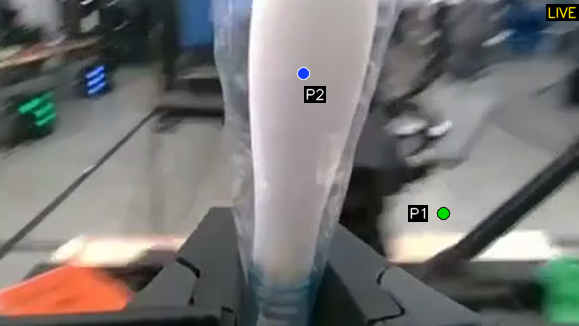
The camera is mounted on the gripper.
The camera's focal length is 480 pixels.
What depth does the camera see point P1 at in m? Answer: about 2.80 m
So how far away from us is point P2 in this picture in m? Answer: about 0.07 m
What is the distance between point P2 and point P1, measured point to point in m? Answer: about 2.87 m
